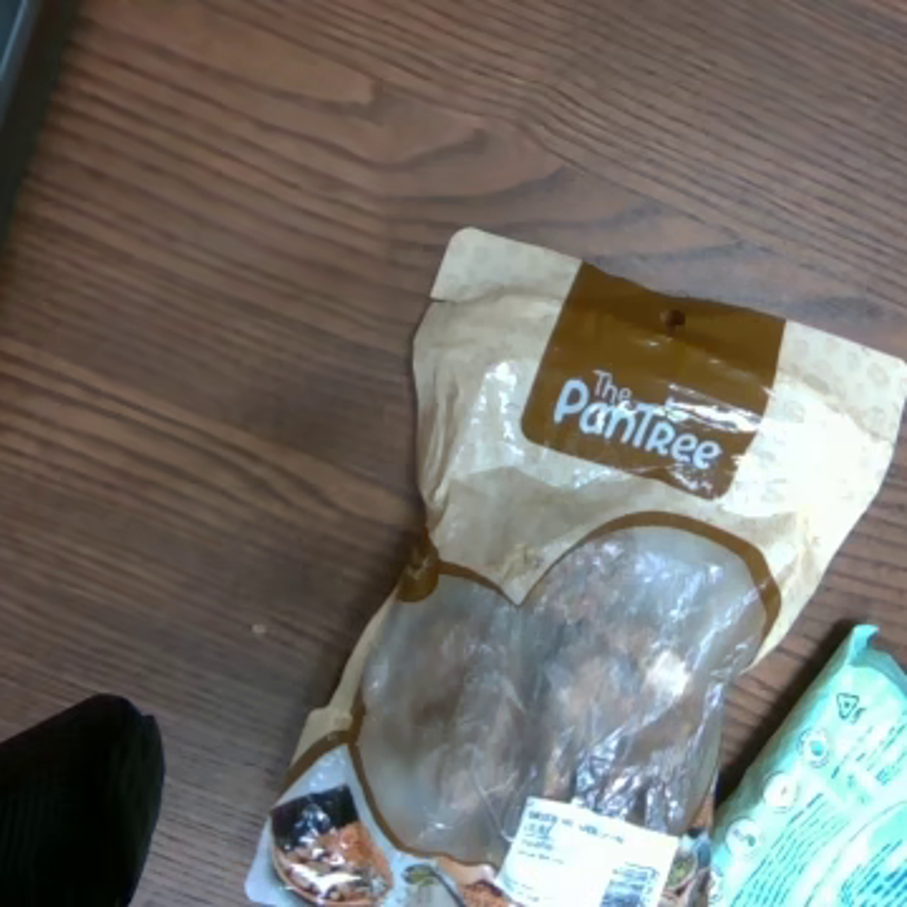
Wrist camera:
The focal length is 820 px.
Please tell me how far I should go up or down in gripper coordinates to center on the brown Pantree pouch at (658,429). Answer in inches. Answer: The gripper should go 1.2 in down.
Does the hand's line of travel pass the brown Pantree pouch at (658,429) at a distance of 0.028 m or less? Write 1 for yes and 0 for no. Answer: 0
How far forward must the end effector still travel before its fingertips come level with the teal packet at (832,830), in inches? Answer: 4.6 in in the pointing direction.
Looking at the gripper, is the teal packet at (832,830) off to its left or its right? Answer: Right, that's it.
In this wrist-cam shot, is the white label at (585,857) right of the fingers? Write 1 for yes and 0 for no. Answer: 1
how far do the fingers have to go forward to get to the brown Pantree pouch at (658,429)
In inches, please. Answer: Roughly 6.2 in ahead of the tips.
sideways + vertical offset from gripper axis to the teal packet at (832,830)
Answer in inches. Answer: It's 3.8 in right and 6.2 in down.
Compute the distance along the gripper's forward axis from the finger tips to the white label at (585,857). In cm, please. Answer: That'd be 9.8 cm.
